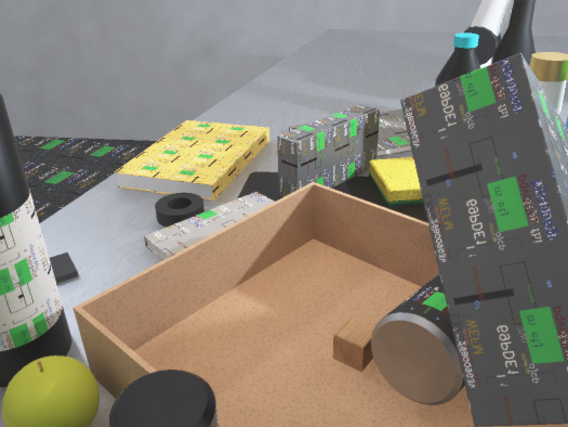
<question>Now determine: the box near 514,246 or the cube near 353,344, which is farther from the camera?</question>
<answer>cube</answer>
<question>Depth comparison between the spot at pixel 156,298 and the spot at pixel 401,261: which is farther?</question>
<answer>spot at pixel 401,261</answer>
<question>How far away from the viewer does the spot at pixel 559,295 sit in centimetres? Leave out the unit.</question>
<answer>23.9</answer>
